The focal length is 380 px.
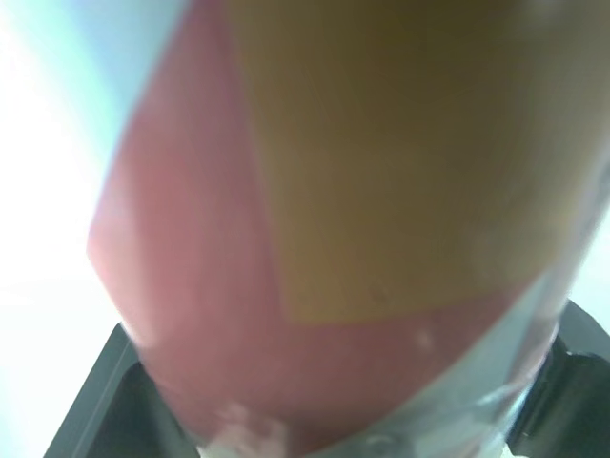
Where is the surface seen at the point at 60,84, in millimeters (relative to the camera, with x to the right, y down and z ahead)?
(-45, -26, 68)

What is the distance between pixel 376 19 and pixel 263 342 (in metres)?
0.047

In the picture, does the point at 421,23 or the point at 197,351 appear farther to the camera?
the point at 197,351

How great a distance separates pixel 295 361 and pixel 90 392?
0.036m

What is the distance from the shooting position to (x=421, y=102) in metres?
0.046

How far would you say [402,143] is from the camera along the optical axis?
0.157ft

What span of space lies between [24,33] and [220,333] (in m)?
0.067

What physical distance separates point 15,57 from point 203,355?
2.83 inches

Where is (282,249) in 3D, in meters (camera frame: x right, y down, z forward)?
(-0.003, 0.003, 0.053)

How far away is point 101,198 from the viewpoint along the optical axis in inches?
2.40

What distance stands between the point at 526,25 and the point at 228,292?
54 millimetres

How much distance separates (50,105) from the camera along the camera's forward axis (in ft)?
0.237

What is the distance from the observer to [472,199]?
0.051 meters

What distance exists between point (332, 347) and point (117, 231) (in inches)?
1.58

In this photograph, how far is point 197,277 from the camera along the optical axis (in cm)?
5.8

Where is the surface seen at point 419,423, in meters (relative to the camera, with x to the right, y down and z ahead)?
(0.019, 0.034, 0.064)

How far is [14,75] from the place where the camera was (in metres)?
0.077

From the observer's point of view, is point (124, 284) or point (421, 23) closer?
point (421, 23)

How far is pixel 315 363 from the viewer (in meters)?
0.059

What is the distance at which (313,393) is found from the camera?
0.061 m
